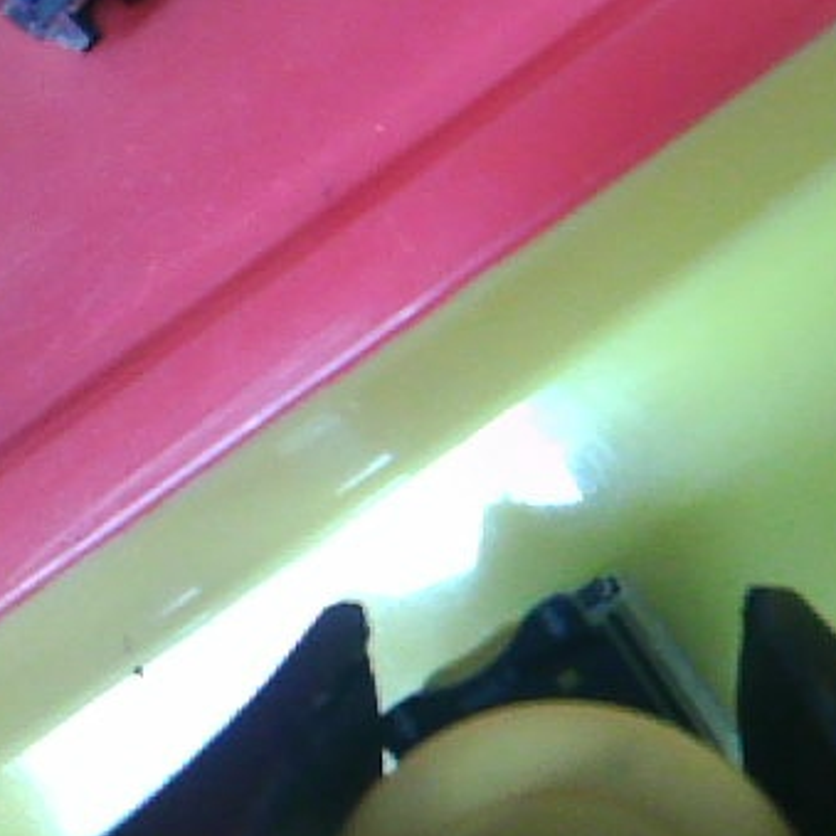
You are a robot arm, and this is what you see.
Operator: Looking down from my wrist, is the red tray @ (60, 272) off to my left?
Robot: Yes.
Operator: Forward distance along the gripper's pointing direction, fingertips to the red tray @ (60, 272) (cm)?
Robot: Approximately 6.6 cm.
